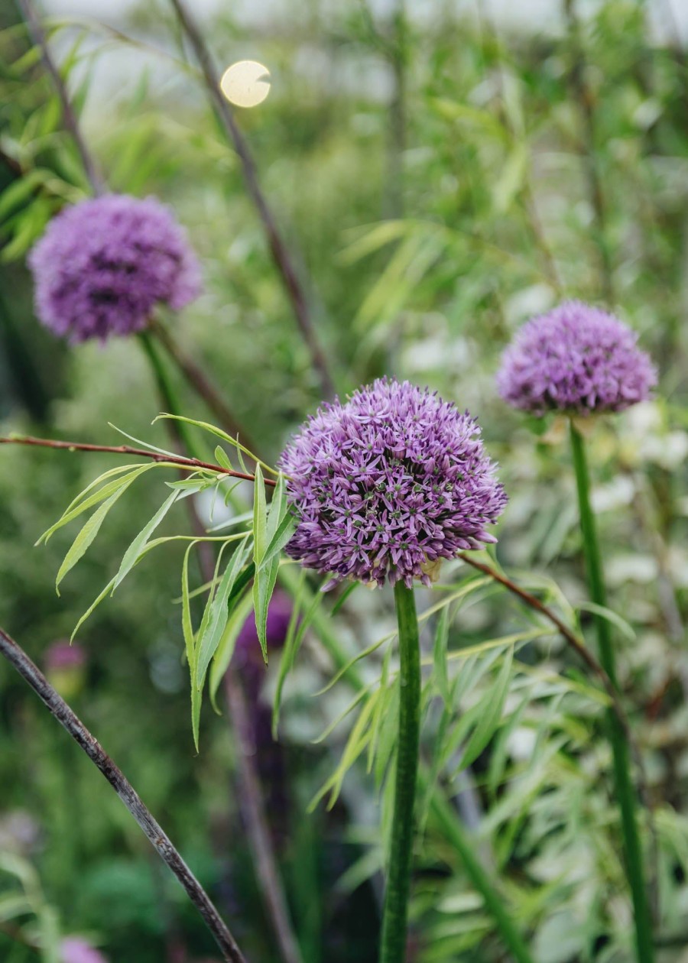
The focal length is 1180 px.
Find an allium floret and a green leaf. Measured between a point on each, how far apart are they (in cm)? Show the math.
Allium floret: at (389, 484), depth ≈ 50.8 cm
Green leaf: at (219, 614), depth ≈ 49.1 cm
Offset in the image plane ≈ 9.0 cm
Depth offset = 50.8 − 49.1 = 1.7 cm
Total distance = √(offset in the image plane² + depth offset²) = √(9.0² + 1.7²) = 9.2 cm
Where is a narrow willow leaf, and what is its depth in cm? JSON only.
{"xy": [189, 646], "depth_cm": 48.4}
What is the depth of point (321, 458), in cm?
51.7
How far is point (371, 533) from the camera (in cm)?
51.0
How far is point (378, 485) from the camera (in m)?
0.508
